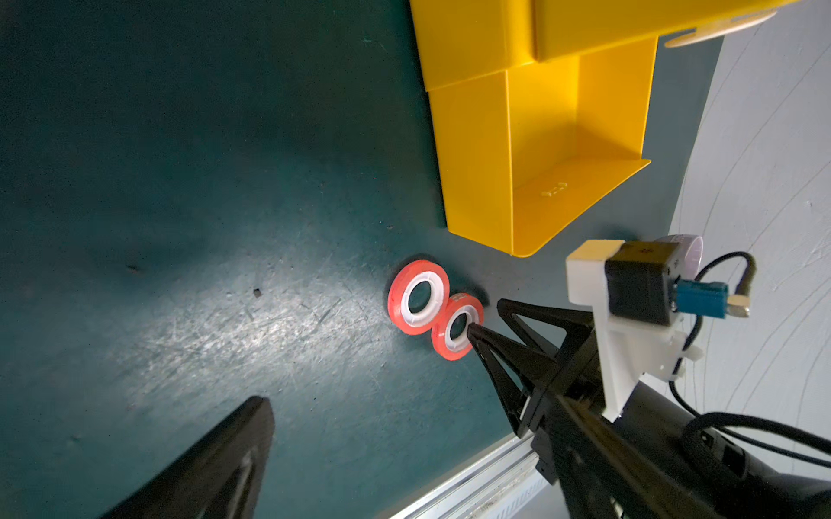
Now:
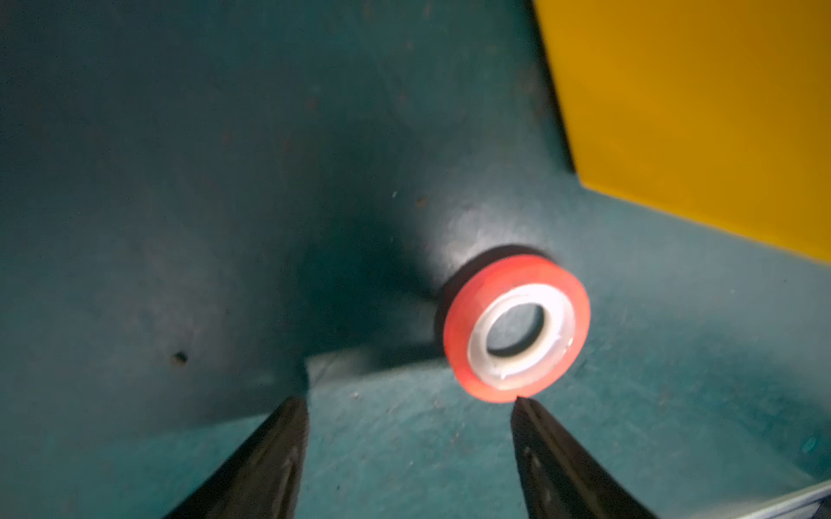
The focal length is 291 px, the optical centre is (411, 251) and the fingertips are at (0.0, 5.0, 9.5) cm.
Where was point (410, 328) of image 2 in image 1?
[377, 291]
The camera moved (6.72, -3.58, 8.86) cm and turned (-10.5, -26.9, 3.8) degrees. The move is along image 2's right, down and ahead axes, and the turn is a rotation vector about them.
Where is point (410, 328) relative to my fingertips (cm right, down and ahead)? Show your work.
In image 1: (377, 291)
Lens distortion: small
Corrected for the turn = (377, 291) rotated by (10.5, 26.9, -3.8) degrees = (519, 235)
Parallax in x = 519 - 410 = 109 px
Pixels from centre = 519 - 411 = 108 px
Depth = (focal length · move right - pixels from centre · move ahead) / parallax = (291 · 6.72 - 108 · 8.86) / 109 = (1955.52 - 956.88) / 109 = 998.64 / 109 = 9.2 cm
Right of the camera = (x - centre x) · depth / focal length = (410 - 411) · 9.2 / 291 = 0.0 cm
Down from the camera = (y - centre y) · depth / focal length = (328 - 251) · 9.2 / 291 = 2.4 cm
From the fingertips = (right, down, depth) - fingertips = (0.0, 2.4, 9.2) - (0.0, 5.0, 9.5) = (0.0, -2.6, -0.3) cm
Between the fingers? no
